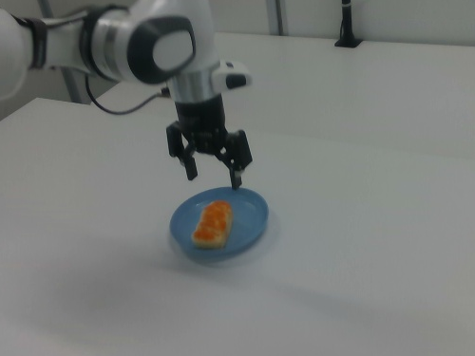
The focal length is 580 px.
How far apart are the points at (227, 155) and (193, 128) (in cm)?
7.4
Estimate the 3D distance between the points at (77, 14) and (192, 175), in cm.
32.8
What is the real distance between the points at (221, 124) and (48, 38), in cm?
28.5
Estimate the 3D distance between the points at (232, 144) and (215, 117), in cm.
5.1
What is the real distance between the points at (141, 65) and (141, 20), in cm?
5.8
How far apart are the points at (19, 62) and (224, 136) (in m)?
0.37
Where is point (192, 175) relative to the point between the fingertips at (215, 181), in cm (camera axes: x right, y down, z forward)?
-4.1, -1.1, 1.4
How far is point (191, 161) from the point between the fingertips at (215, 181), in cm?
5.4
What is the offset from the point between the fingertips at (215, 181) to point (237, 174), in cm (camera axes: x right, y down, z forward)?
4.0, -1.4, -4.6
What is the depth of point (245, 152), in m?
0.93
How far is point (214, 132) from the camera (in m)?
0.91
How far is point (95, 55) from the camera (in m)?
0.78
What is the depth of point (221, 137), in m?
0.91
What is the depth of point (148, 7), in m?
0.77
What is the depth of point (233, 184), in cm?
95.2
